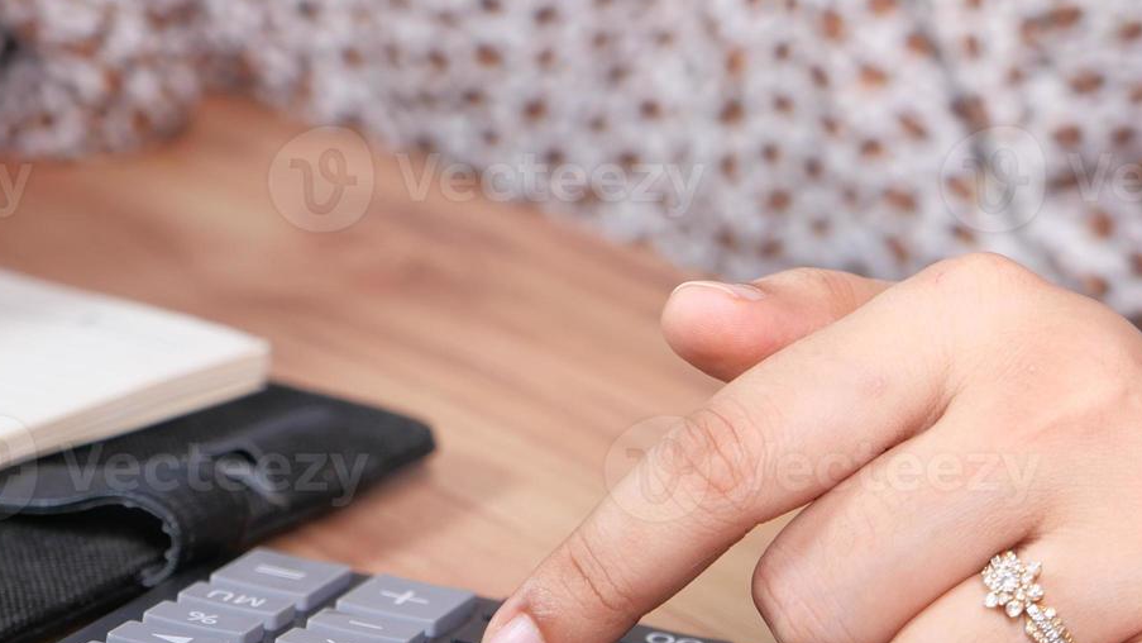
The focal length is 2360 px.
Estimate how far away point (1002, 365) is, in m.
0.362
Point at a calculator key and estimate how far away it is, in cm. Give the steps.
Pixel: (286, 577)
Opposite edges: (215, 570), (347, 585)
Apparent size = √((347 - 215)² + (585 - 570)²) = 133 px
Real size ≈ 2.3 cm
Distance from the camera = focal length × real size / apparent size = 2360 × 2.3 / 133 = 40.8 cm
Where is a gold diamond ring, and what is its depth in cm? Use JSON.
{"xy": [1028, 606], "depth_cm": 36.1}
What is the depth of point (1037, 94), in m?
0.544
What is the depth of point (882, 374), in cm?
36.1
